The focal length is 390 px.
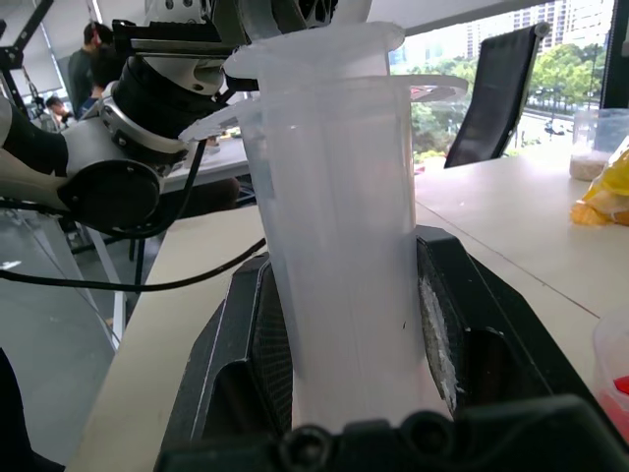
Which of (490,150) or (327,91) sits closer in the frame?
(327,91)

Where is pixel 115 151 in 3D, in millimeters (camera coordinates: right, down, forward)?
(-133, -57, 265)

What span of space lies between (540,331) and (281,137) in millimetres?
55

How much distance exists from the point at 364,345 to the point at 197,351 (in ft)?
0.114

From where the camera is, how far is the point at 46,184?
0.840 ft

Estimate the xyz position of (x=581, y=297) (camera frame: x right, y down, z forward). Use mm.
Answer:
(234, 53, 333)

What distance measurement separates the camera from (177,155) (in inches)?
11.25

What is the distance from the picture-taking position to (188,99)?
247 millimetres

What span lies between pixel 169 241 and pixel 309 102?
0.560 metres

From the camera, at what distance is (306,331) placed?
0.269 ft

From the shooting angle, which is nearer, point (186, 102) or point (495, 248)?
point (186, 102)

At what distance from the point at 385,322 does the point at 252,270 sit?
3.0cm

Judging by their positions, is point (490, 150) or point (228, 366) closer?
point (228, 366)

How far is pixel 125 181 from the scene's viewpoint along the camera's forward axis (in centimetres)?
27.3

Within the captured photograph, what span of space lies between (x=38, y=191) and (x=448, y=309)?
11.09 inches

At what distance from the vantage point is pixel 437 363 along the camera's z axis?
7.5 cm

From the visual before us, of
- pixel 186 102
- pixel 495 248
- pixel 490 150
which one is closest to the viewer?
pixel 186 102

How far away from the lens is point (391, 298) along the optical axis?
0.266 ft

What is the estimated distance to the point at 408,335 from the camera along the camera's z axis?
85 mm

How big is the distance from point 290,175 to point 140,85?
0.702ft

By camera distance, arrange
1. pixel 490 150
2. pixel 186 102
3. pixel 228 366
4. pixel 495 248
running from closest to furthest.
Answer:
pixel 228 366 < pixel 186 102 < pixel 495 248 < pixel 490 150

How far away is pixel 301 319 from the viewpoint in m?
0.081

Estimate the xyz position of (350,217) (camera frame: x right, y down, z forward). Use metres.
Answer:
(0.008, -0.003, 0.074)
